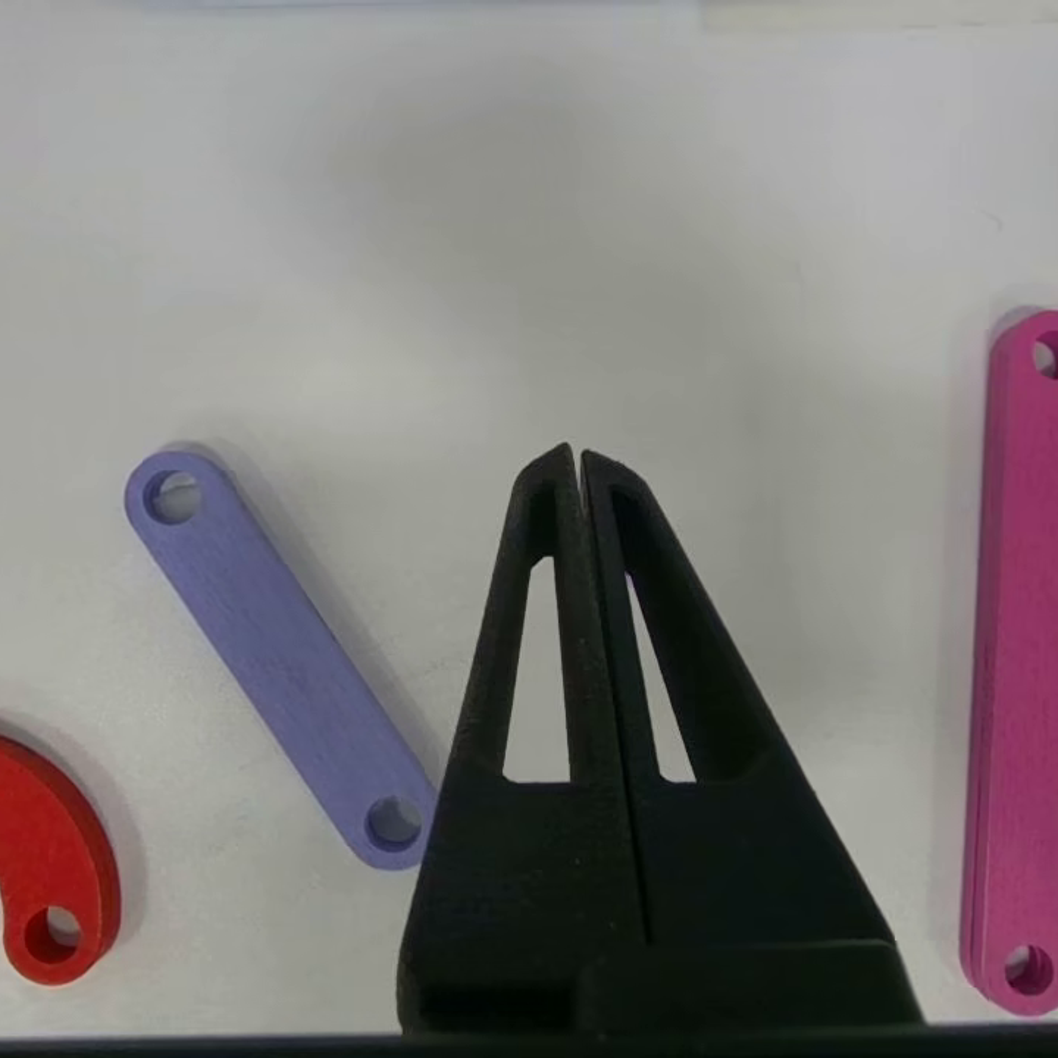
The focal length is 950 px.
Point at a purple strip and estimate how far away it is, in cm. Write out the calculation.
Pixel: (276, 657)
Endpoints: (241, 688), (330, 629)
Span in pixels = √((330 − 241)² + (688 − 629)²) = 107 px
Physical span ≈ 1.9 cm
Depth = focal length × physical span ÷ span in pixels = 950 × 1.9 ÷ 107 = 16.9 cm
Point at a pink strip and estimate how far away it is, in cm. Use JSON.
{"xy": [1033, 647], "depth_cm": 17.3}
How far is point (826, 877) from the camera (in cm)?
7.0
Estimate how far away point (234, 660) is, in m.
0.171
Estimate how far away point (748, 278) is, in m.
0.183
